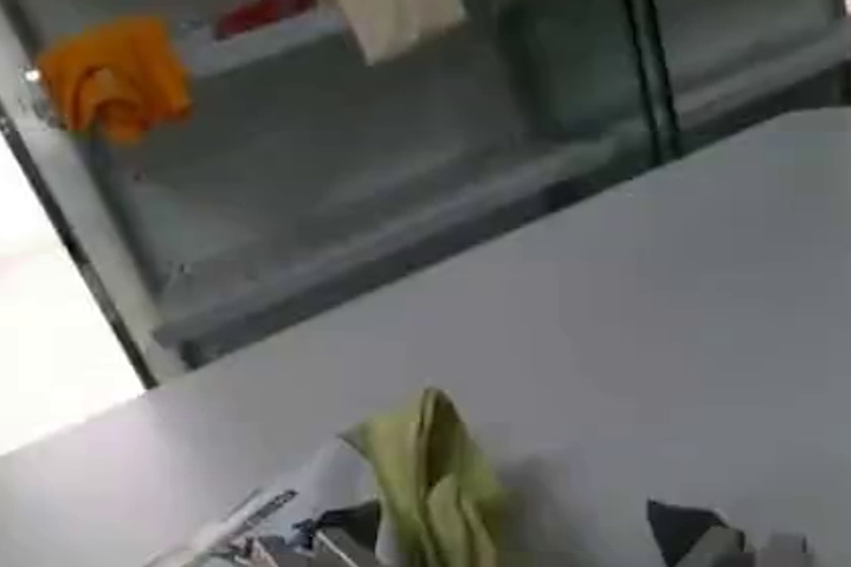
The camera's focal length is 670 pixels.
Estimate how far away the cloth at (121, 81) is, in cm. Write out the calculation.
Real span ≈ 18.1 cm
Endpoints: (59, 108), (176, 58)
Span in the image = sqrt((176 - 59)^2 + (108 - 58)^2) = 127 px
Distance from the camera = focal length * real span / span in the image = 670 * 18.1 / 127 = 95.5 cm
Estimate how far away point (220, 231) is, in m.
1.418
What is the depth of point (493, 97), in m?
1.551
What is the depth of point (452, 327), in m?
0.491
